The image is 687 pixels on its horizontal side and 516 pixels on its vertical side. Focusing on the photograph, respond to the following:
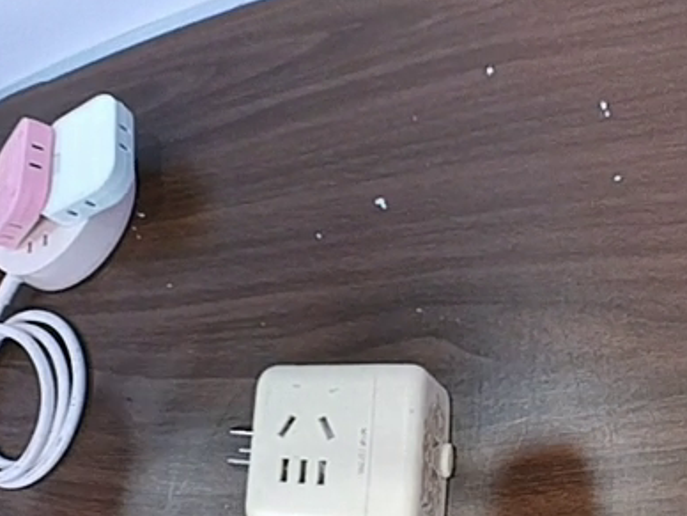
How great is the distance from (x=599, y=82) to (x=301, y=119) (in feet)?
0.49

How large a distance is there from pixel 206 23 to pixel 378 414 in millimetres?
291

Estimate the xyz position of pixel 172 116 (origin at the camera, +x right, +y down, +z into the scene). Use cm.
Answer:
(-10.0, -8.5, 34.1)

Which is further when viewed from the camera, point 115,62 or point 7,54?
point 7,54

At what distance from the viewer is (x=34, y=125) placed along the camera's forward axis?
0.29 meters

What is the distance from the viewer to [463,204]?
25.9cm

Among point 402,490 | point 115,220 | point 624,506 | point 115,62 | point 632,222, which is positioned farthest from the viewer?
point 115,62

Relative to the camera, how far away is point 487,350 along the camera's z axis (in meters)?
0.23

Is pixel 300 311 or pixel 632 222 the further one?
pixel 300 311

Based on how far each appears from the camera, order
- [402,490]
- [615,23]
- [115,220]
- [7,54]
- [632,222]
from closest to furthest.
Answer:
[402,490] → [632,222] → [615,23] → [115,220] → [7,54]

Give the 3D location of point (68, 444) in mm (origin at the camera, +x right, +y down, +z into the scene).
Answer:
(-142, 97, 279)

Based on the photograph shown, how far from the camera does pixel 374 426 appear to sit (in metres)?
0.18

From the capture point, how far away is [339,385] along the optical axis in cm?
18.6

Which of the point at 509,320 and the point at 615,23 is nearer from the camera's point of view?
the point at 509,320

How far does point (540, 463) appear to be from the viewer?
0.21 m

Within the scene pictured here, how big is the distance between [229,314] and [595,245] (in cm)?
16.6

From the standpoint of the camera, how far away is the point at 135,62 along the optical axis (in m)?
0.38

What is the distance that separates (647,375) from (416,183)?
0.423 feet

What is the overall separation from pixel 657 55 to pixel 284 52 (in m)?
0.20

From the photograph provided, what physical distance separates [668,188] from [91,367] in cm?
29.2

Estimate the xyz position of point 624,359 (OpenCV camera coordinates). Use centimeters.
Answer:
(10.9, 3.7, 21.3)

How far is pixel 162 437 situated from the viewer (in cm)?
26.5

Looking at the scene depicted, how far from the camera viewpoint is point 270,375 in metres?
0.20
